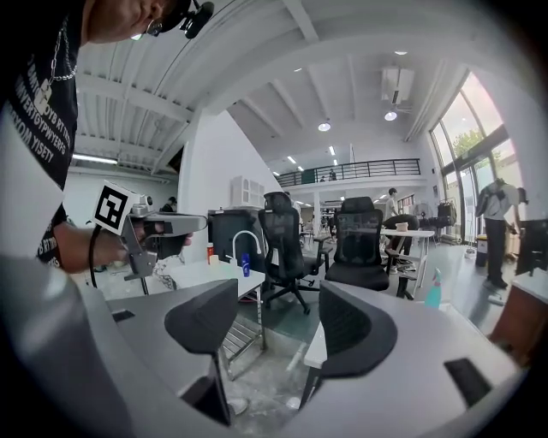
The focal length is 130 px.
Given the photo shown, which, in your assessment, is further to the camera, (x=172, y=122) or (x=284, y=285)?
(x=172, y=122)

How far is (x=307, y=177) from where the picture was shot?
6.553 m

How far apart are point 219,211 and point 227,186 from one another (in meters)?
1.576

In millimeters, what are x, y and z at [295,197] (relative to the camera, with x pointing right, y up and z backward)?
(1073, 1122, -6853)

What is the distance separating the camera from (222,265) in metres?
1.106

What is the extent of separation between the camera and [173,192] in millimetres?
3871

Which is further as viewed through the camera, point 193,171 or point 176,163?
point 176,163

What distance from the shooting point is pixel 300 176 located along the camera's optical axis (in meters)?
6.744

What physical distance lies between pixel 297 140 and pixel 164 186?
6.612 m

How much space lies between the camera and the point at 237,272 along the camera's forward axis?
98.1 cm

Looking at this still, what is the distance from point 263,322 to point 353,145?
745.7 centimetres

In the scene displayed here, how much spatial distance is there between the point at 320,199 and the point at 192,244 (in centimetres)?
648.1

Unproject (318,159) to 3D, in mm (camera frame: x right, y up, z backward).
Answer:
(2332, 3175, -6470)

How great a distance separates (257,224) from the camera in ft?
4.693

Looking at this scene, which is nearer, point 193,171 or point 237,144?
point 193,171

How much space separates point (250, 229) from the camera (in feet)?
4.503

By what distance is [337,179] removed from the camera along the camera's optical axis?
5.834m
